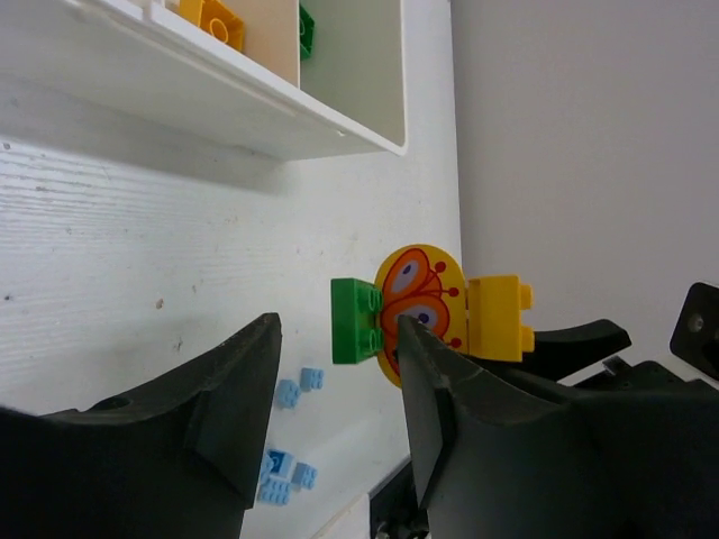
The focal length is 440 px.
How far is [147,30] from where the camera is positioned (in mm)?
142

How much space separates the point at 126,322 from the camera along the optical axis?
222mm

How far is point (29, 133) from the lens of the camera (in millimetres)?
188

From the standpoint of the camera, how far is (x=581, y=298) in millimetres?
672

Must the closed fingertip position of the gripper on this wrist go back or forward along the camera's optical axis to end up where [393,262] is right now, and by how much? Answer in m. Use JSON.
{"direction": "forward", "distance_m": 0.038}

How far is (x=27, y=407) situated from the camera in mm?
184

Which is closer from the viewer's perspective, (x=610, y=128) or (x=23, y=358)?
(x=23, y=358)

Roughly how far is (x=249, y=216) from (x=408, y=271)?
15.7cm

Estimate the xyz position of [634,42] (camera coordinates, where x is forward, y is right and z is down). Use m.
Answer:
(0.626, 0.393, -0.337)

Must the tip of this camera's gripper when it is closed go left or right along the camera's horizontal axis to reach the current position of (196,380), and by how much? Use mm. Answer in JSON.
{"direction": "left", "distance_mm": 28}

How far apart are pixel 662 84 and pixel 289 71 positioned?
61.1 cm

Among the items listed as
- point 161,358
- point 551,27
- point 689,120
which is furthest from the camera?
point 551,27

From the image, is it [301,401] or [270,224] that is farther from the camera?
[301,401]

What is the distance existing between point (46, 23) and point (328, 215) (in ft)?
0.845

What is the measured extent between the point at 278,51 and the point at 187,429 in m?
0.235

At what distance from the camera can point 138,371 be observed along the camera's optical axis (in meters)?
0.227

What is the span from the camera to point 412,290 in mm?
182

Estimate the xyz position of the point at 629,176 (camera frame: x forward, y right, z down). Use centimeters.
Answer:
(63.4, 39.1, -14.5)

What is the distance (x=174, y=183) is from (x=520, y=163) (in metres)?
0.601

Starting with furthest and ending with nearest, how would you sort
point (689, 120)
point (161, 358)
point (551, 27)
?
point (551, 27), point (689, 120), point (161, 358)

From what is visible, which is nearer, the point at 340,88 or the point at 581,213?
the point at 340,88

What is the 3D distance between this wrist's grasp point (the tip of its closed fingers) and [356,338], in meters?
0.014

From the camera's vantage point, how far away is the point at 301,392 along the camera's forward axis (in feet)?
1.117

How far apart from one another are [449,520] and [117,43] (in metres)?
0.175

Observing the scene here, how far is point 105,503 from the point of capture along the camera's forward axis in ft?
0.174

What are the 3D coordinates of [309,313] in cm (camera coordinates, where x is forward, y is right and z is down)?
(35.7, -4.2, 3.1)

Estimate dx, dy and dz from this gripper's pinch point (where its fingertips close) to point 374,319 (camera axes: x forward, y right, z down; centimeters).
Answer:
(3.2, 1.1, 0.2)
